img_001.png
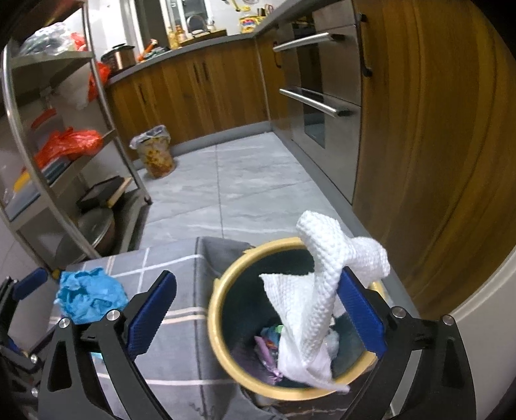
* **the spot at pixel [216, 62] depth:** 108.7 cm
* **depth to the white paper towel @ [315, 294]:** 11.2 cm
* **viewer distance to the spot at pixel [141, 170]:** 143.8 cm
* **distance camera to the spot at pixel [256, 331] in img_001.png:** 40.7 cm
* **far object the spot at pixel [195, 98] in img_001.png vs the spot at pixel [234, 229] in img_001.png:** the spot at pixel [195, 98] in img_001.png
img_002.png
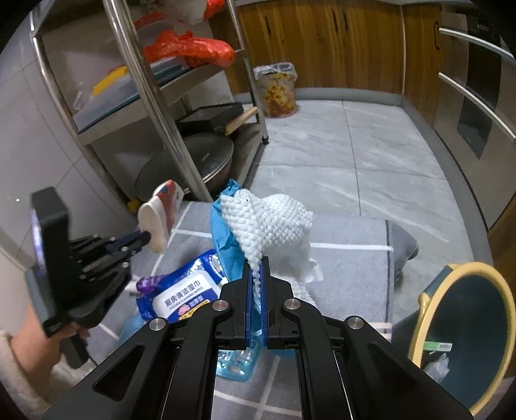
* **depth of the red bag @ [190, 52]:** 34.5 cm
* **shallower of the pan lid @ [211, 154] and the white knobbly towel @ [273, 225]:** the white knobbly towel
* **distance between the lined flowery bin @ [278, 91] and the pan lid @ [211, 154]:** 70.4 cm
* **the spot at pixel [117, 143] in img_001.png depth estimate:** 76.4 cm
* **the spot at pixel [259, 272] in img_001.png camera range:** 35.0 cm
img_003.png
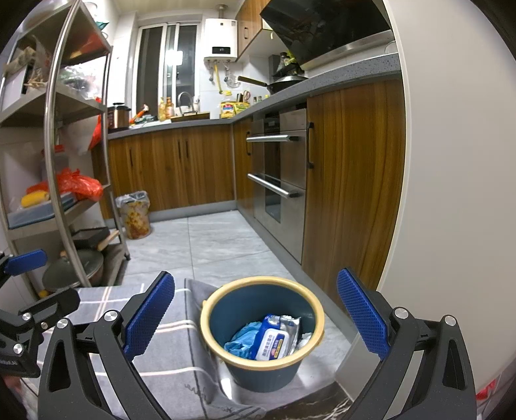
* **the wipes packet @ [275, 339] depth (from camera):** 43.1 cm
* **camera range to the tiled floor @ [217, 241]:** 126.7 cm
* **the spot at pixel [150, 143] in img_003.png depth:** 137.8 cm
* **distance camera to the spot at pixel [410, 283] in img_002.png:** 40.5 cm
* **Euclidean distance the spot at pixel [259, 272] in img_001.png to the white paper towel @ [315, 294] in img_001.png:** 24.8 cm
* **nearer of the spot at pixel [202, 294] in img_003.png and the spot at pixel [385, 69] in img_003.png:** the spot at pixel [385, 69] in img_003.png
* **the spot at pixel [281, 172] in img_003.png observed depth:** 85.7 cm
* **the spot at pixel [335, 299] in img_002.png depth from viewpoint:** 24.0 cm
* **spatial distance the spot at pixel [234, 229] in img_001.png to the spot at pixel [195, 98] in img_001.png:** 102.3 cm
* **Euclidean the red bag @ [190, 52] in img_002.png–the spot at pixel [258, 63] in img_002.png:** 97.9 cm
